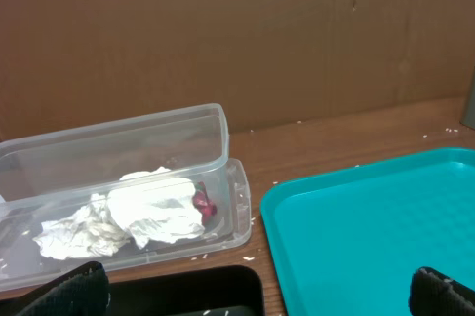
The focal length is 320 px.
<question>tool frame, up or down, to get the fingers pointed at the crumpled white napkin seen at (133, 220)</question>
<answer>down</answer>
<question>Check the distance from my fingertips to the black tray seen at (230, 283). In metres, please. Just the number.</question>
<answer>0.187</answer>
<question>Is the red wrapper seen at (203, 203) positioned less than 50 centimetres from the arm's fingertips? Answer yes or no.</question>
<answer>Yes</answer>
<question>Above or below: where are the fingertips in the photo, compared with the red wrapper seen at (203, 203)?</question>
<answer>Below</answer>
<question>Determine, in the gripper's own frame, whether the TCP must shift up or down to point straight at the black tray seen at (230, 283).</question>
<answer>down</answer>
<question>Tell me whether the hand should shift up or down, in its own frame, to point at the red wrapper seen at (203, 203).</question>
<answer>down</answer>
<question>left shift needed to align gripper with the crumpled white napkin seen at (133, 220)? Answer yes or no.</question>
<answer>Yes</answer>
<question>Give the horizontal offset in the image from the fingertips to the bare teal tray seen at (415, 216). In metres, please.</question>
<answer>0.171 right</answer>
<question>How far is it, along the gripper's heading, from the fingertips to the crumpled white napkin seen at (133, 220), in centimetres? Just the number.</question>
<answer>20.7</answer>
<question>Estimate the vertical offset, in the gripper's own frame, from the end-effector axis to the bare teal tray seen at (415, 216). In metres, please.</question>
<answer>0.128 down</answer>
